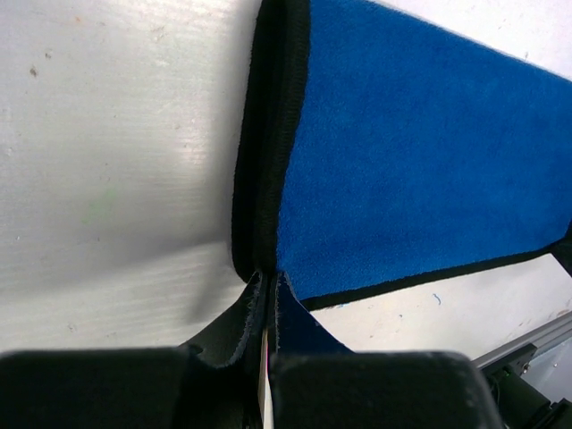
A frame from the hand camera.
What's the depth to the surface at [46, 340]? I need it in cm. Around 14.6 cm
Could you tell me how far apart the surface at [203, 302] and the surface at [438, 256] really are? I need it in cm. Around 15.6 cm
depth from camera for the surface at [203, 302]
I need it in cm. Around 17.9 cm
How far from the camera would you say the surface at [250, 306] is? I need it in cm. Around 10.1 cm
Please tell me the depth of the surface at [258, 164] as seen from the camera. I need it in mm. Around 152 mm
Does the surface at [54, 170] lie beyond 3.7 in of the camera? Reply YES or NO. YES
